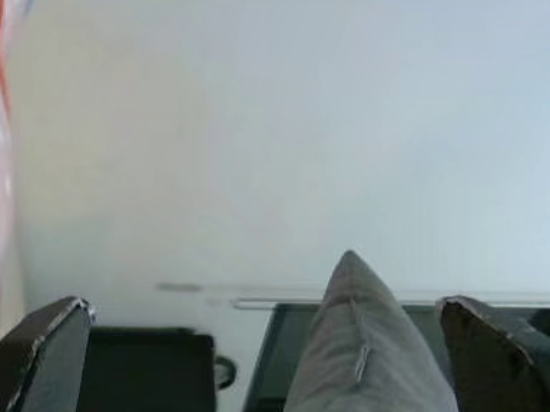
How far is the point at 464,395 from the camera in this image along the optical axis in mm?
101

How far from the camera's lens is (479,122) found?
866mm

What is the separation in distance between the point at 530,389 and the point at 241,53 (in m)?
0.78

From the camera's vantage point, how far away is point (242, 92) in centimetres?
85.0

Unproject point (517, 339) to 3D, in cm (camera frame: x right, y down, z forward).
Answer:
(3.6, 2.0, 8.8)

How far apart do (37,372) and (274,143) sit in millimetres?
826

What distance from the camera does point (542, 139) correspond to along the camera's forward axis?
88.3 cm

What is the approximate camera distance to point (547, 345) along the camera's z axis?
88 millimetres

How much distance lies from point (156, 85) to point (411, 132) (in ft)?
1.21

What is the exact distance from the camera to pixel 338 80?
2.750 ft

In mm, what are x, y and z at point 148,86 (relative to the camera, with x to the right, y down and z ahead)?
(-179, -168, 831)

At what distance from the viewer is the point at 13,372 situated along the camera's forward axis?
0.246 feet

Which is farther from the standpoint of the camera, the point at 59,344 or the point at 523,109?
the point at 523,109

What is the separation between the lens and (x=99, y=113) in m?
0.85

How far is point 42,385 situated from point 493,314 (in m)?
0.07

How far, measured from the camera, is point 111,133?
2.854ft

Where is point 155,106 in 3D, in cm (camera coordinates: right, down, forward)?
(-17.3, -14.3, 85.0)

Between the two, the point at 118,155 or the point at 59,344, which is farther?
the point at 118,155

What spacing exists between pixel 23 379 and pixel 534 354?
71 millimetres

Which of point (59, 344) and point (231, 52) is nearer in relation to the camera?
point (59, 344)

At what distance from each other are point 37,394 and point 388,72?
2.642ft
